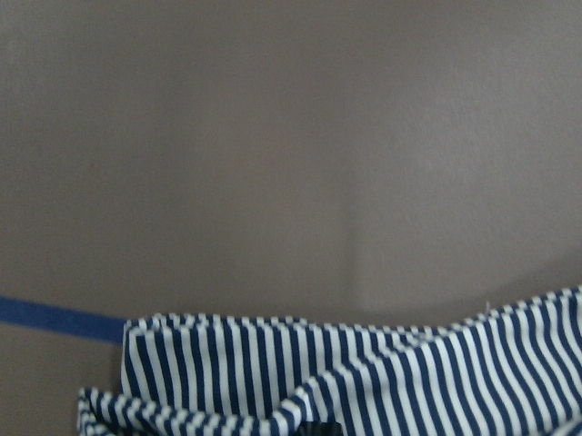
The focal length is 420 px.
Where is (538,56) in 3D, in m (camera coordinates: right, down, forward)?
(0.128, -0.085, 0.217)

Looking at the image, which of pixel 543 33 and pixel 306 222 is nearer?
pixel 306 222

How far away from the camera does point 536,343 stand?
0.183 meters

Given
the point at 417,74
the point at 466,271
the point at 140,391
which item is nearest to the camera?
the point at 140,391

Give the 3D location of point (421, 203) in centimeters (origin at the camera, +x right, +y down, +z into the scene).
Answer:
(6.0, -0.8, 19.7)

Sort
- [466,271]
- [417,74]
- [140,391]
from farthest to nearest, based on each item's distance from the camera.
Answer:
1. [417,74]
2. [466,271]
3. [140,391]

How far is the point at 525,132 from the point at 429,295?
96mm

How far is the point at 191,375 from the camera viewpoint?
0.567ft

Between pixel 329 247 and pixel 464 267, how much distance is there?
61mm

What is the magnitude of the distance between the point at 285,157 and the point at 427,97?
7.8 cm

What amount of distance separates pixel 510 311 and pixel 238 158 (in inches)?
5.46

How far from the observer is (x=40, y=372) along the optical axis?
174 mm

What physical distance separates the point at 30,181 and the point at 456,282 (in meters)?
0.197

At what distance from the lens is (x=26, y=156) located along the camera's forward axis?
0.194 metres

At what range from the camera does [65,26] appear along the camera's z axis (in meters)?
0.209

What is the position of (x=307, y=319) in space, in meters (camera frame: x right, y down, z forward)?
(0.007, 0.043, 0.183)

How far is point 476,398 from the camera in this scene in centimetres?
17.4

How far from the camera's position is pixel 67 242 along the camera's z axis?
0.186 m

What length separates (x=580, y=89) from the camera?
0.702 feet

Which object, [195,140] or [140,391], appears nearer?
[140,391]

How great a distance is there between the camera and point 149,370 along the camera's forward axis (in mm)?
170

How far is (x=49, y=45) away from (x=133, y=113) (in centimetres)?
5.6

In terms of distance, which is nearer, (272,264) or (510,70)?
(272,264)
